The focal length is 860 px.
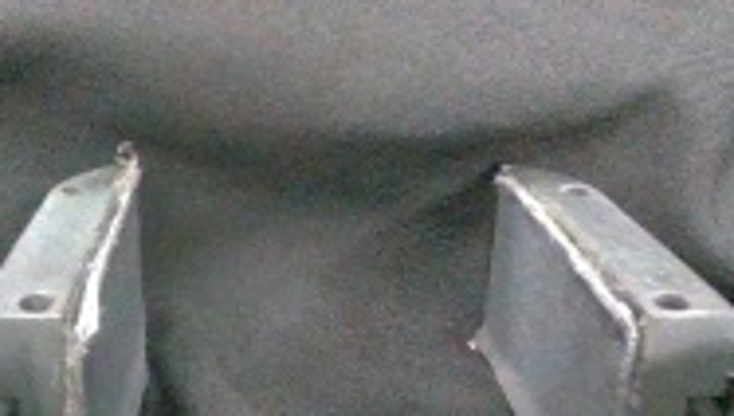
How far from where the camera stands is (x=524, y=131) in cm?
11.8

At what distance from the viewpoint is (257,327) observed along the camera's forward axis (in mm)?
112

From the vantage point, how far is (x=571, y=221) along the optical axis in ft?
0.306

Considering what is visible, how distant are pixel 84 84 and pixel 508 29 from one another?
0.058 m

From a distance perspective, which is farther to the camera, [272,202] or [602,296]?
[272,202]

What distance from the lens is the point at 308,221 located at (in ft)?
0.379

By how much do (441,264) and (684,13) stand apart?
57 millimetres

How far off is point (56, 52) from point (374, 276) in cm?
5.1

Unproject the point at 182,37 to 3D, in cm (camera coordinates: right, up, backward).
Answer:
(-2.3, 2.1, -10.2)

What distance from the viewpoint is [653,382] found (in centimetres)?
7.7

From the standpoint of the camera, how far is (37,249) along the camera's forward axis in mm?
81

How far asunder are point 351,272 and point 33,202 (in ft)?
0.141

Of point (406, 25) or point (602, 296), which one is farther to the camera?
point (406, 25)

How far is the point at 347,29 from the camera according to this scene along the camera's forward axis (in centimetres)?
11.0

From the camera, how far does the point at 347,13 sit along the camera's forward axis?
11.2cm

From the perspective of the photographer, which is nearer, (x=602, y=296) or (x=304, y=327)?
(x=602, y=296)

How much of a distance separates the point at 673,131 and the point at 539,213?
1.49 inches

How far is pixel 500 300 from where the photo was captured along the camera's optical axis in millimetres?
107

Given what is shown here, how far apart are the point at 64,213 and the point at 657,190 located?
78 mm

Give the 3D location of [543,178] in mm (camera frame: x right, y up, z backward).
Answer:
(21, 4, -108)

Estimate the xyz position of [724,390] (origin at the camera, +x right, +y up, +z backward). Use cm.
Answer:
(3.0, -1.5, -7.8)
